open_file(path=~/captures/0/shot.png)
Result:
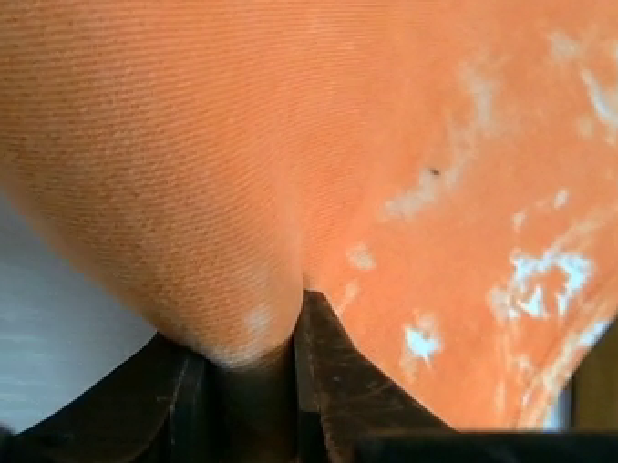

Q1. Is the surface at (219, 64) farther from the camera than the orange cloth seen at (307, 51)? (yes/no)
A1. no

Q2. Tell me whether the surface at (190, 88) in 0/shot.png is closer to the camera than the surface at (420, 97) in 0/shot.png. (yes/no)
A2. yes

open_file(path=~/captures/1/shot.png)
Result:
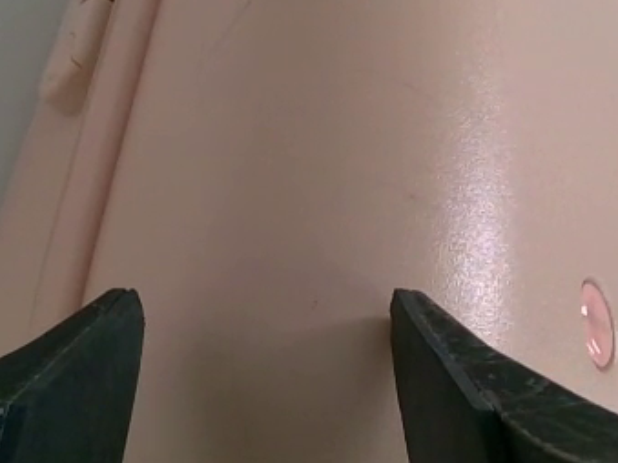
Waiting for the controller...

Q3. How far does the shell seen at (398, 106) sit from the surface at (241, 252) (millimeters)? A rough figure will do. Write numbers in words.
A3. fifty-seven millimetres

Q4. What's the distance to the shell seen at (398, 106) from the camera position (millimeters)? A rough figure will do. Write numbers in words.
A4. one hundred eighty-six millimetres

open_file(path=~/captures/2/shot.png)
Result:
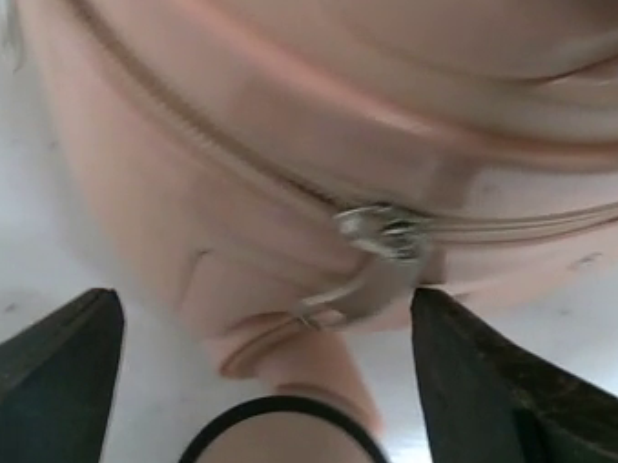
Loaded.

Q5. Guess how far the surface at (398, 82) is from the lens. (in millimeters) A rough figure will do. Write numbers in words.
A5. one hundred two millimetres

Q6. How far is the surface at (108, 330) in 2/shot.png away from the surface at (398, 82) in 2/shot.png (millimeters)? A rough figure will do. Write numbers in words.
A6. seventy-six millimetres

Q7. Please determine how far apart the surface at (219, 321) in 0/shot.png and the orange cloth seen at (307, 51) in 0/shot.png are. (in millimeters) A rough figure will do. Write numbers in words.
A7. fifty-three millimetres

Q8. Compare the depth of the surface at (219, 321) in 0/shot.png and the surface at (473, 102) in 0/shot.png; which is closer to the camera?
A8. the surface at (219, 321) in 0/shot.png

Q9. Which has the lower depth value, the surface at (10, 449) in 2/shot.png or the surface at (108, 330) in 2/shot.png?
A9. the surface at (10, 449) in 2/shot.png

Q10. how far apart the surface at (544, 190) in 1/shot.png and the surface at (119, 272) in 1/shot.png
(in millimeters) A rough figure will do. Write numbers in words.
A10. one hundred twenty-eight millimetres

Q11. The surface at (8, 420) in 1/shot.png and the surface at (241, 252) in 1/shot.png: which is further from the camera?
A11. the surface at (241, 252) in 1/shot.png

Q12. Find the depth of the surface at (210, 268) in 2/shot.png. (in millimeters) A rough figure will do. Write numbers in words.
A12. one hundred fifty-eight millimetres

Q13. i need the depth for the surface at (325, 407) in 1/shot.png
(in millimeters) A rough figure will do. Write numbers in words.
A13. one hundred fifty-seven millimetres

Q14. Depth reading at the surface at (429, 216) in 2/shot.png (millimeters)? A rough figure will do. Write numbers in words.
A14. one hundred twenty-five millimetres

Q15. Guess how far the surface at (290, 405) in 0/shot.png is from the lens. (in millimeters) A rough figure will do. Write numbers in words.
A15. one hundred fifteen millimetres

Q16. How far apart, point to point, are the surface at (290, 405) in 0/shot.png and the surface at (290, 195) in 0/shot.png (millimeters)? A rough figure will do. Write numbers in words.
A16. thirty-six millimetres

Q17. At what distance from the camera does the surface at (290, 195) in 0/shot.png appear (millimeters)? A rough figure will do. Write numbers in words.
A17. one hundred twenty-six millimetres

